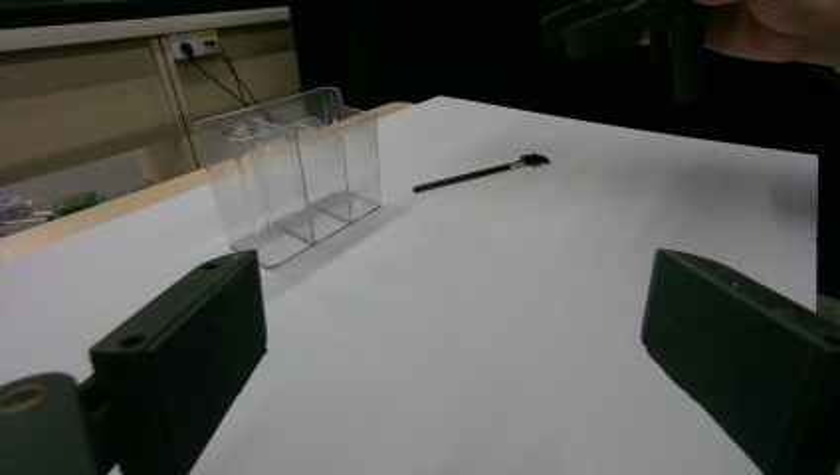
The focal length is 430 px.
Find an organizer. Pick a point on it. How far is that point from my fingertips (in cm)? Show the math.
Where the fingertips would meet: at (456, 265), depth ≈ 11.4 cm
Organizer: at (290, 149), depth ≈ 29.3 cm
Forward = object depth − fingertip depth = 29.3 − 11.4 = 17.9 cm
Right of the fingertips ≈ -9.8 cm
Down from the fingertips ≈ -6.7 cm
Total distance = √(forward² + right² + down²) = √(17.9² + (-9.8)² + (-6.7)²) = 21.5 cm
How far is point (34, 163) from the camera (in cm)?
129.2
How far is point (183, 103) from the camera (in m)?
1.526
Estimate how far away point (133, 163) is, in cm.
208.7
